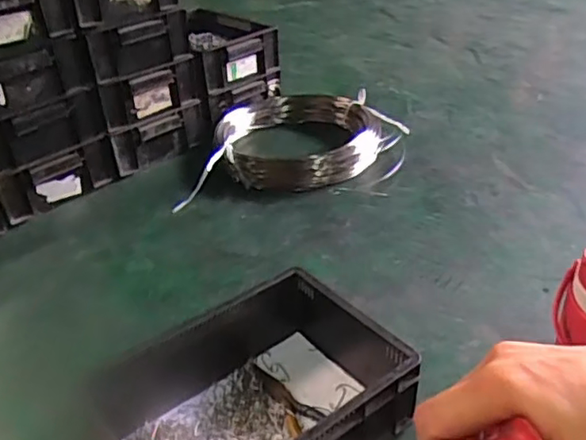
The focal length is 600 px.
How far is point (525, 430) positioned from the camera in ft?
0.771

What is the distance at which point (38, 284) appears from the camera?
1.072 meters

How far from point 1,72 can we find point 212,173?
434 millimetres

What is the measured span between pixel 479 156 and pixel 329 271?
0.524 metres

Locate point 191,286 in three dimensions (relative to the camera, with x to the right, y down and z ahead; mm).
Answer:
(-173, 113, 1029)

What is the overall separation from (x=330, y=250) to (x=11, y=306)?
0.558 m

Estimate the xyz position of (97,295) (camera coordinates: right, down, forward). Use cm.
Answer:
(-32.8, 12.6, 101.9)

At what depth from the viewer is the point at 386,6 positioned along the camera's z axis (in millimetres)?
2490

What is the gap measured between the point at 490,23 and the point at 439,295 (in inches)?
60.83

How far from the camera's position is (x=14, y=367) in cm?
90.8

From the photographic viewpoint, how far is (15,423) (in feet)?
2.720

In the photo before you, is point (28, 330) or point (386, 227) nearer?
point (28, 330)

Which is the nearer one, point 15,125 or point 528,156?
point 15,125

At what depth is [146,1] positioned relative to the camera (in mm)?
1252

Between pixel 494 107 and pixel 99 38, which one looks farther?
pixel 494 107

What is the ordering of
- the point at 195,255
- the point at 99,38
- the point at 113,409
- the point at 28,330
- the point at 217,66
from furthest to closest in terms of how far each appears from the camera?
the point at 217,66, the point at 99,38, the point at 195,255, the point at 28,330, the point at 113,409

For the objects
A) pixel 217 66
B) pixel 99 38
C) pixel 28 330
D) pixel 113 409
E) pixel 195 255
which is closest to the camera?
pixel 113 409

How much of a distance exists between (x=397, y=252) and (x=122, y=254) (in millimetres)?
509

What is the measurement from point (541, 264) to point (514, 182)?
0.925 feet

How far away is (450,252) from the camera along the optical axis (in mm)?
1045

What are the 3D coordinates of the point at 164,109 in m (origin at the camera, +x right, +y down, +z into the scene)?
(-0.293, -0.253, 1.379)

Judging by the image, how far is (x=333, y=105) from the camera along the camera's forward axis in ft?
4.989

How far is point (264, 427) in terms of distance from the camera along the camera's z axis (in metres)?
0.766
